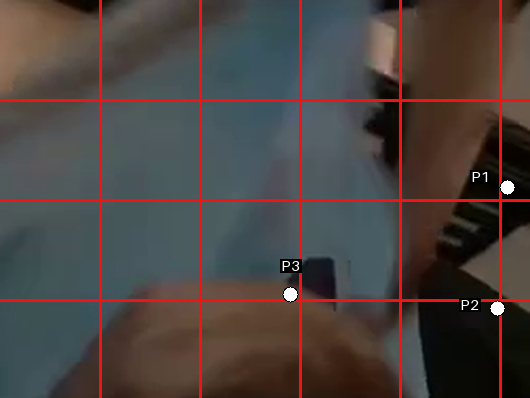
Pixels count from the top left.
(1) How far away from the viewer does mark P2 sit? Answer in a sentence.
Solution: That's 8.5 cm.
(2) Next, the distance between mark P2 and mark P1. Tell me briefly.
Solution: Straight line: 70.1 cm.
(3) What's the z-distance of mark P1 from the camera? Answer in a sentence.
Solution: The depth is 74.2 cm.
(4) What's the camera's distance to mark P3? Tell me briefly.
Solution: About 9.1 cm from the camera.
